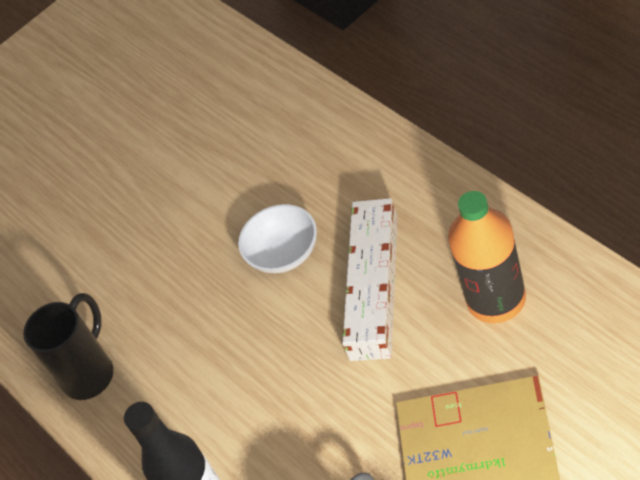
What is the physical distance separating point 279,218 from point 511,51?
3.513 ft

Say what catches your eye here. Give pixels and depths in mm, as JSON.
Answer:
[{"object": "box", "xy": [370, 280], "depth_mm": 1551}, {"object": "bowl", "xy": [278, 238], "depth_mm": 1665}]

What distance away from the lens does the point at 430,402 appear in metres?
1.470

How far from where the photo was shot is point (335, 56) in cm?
270.0

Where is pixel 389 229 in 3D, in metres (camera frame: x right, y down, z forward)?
(0.081, -0.012, 1.588)

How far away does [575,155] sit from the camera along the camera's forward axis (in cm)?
241.5

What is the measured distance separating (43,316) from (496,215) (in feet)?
1.745

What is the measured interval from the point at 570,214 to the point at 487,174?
73.1 cm

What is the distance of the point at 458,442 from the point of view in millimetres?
1434

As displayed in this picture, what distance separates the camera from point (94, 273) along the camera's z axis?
5.604 feet

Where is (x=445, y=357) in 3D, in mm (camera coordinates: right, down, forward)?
(140, 131, 1516)

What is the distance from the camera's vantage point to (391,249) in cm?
158.7

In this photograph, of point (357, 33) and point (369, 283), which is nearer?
point (369, 283)

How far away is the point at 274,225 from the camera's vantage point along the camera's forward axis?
166.9 centimetres

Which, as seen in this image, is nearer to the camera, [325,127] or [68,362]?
[68,362]

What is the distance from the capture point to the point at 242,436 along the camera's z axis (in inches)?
59.79

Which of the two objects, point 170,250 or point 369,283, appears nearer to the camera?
point 369,283

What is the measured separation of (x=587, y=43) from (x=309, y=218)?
111.3 cm
